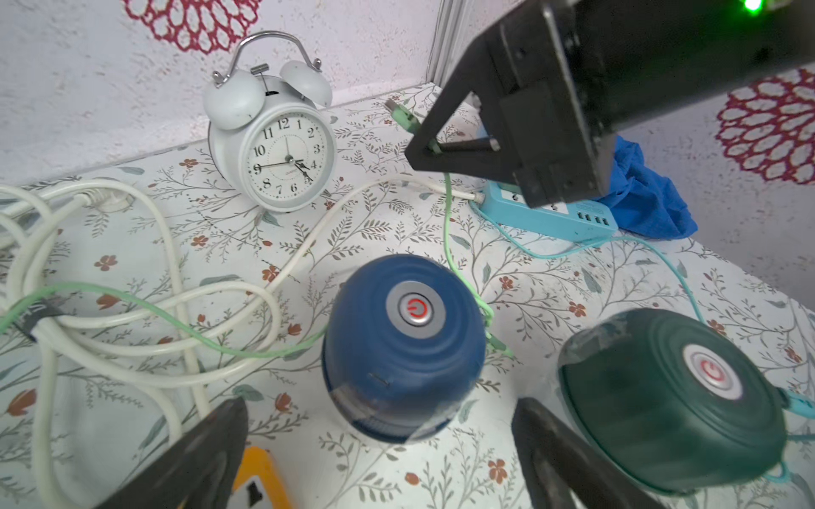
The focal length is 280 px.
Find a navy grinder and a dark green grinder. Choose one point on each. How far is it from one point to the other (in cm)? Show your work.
Navy grinder: pixel (403, 348), depth: about 12.4 cm
Dark green grinder: pixel (670, 409), depth: about 13.4 cm
Offset across the image: about 13.0 cm
Depth offset = 13.4 - 12.4 = 1.0 cm
Total distance = sqrt(offset across the image^2 + depth offset^2) = sqrt(13.0^2 + 1.0^2) = 13.0 cm
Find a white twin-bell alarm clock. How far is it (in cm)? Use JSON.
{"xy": [273, 145], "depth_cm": 24.1}
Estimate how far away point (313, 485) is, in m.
0.18
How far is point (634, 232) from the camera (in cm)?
37.4
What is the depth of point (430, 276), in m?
0.15
